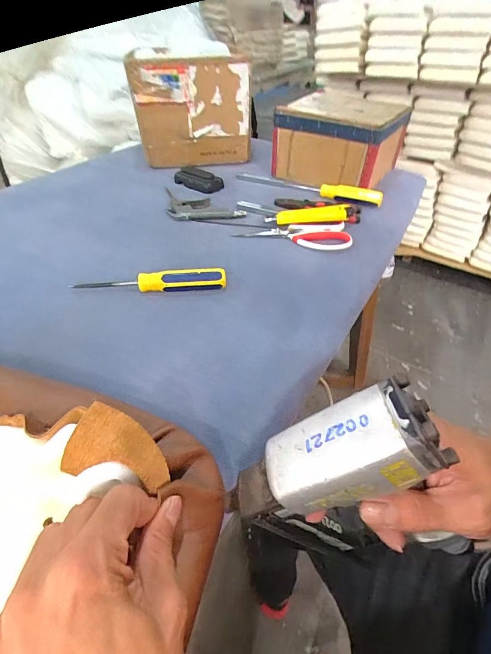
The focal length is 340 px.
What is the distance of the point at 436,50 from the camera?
115.3 cm

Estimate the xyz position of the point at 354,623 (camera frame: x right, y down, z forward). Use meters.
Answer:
(0.125, 0.341, 0.396)

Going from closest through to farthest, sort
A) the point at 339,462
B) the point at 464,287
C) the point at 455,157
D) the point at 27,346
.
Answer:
the point at 339,462 < the point at 27,346 < the point at 455,157 < the point at 464,287

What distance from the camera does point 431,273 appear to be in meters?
1.75

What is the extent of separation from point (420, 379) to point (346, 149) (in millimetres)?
976

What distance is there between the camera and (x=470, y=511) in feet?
0.63

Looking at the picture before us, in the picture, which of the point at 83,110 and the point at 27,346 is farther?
the point at 83,110

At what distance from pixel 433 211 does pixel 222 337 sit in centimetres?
159.7

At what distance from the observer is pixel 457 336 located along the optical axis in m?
1.48

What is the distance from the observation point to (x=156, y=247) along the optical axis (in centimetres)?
54.3

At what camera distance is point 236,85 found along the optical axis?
0.71m

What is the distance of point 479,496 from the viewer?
195mm

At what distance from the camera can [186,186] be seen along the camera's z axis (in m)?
0.71

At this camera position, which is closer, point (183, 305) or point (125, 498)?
point (125, 498)

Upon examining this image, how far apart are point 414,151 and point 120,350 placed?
1536 millimetres

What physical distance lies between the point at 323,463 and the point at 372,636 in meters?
0.34

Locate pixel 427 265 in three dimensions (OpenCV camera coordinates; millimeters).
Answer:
(936, -314, 1771)

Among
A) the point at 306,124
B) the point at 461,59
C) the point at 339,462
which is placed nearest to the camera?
the point at 339,462

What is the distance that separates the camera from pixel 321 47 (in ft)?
4.68

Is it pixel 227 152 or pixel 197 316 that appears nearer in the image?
pixel 197 316

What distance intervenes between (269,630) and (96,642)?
0.88m

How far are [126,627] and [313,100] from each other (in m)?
0.82

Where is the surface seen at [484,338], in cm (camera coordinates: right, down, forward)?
(101.5, 4.7, 146.6)
